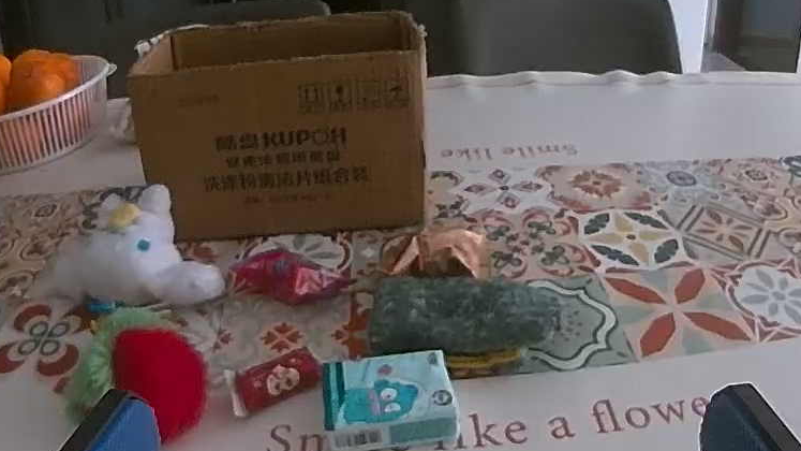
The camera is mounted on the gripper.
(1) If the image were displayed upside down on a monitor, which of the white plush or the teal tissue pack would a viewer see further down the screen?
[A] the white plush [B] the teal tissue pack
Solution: A
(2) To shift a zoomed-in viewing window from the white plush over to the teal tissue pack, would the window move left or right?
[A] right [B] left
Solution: A
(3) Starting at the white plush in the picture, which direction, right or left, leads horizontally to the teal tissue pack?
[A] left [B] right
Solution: B
